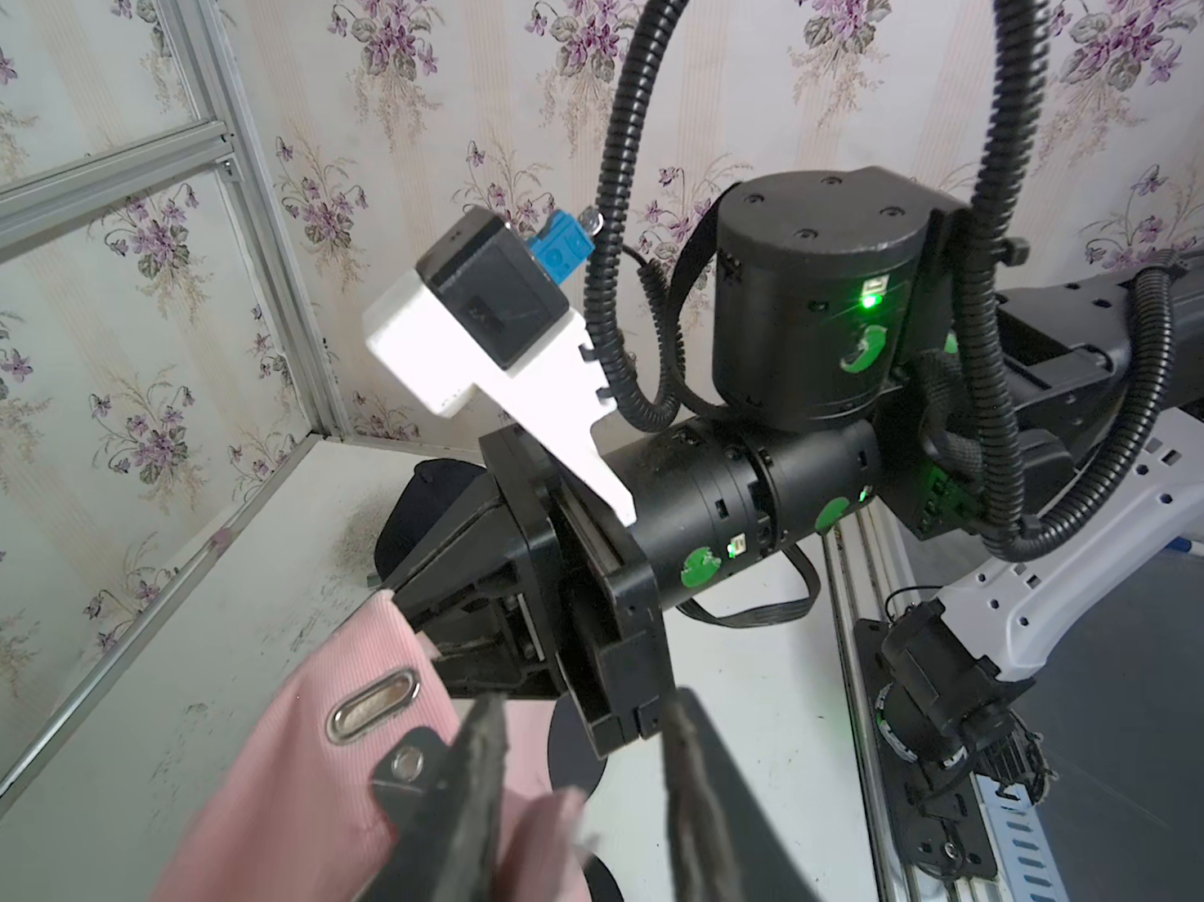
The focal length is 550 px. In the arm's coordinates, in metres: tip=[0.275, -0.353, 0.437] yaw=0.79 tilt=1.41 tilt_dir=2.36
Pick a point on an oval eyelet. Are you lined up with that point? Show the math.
Oval eyelet: at (378, 702)
Spot straight below the gripper: below the picture
Error right in the picture ≈ -0.057 m
Error up in the picture ≈ 0.029 m
Picture right, in the arm's axes = (cos(yaw), sin(yaw)) = (cos(0.79), sin(0.79)) = (0.704, 0.710)
Picture up, in the arm's axes = (-sin(yaw), cos(yaw)) = (-0.710, 0.704)
Move = error right * picture right + error up * picture up = -0.057 * (0.704, 0.710) + 0.029 * (-0.710, 0.704) = (-0.061, -0.020) m
Goal = tip + move = (0.275, -0.353) + (-0.061, -0.020) = (0.214, -0.373) m
Length of the move = sqrt((-0.061)^2 + (-0.020)^2) = 0.064 m
Lined up (within 0.02 m)? 0.064 >= 0.02, so no
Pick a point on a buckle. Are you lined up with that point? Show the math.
Buckle: at (408, 765)
Spot straight below the gripper: below the picture
Error right in the picture ≈ -0.046 m
Error up in the picture ≈ 0.016 m
Picture right, in the arm's axes = (cos(yaw), sin(yaw)) = (cos(0.79), sin(0.79)) = (0.704, 0.710)
Picture up, in the arm's axes = (-sin(yaw), cos(yaw)) = (-0.710, 0.704)
Move = error right * picture right + error up * picture up = -0.046 * (0.704, 0.710) + 0.016 * (-0.710, 0.704) = (-0.044, -0.021) m
Goal = tip + move = (0.275, -0.353) + (-0.044, -0.021) = (0.231, -0.374) m
Length of the move = sqrt((-0.044)^2 + (-0.021)^2) = 0.049 m
Lined up (within 0.02 m)? 0.049 >= 0.02, so no
